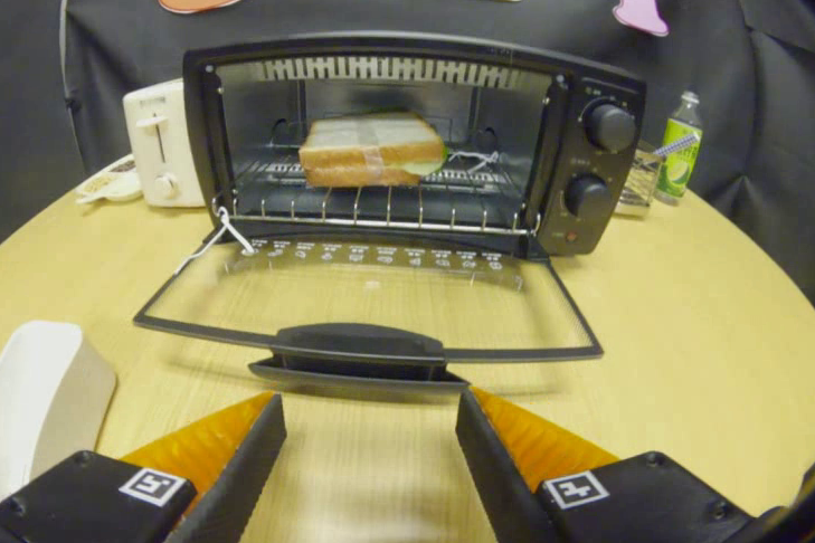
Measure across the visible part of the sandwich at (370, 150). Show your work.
True span ≈ 10.7 cm
Endpoints: (298, 154), (445, 147)
Apparent span = √((445 − 298)² + (154 − 147)²) = 147 px
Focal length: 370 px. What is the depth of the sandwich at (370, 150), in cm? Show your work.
Distance = focal length × true span / apparent span = 370 × 10.7 / 147 = 26.9 cm
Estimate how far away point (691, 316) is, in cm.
24.5
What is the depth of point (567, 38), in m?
0.528
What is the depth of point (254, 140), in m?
0.313
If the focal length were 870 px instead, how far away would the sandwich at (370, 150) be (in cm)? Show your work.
Distance = focal length × true span / apparent span = 870 × 10.7 / 147 = 63.3 cm
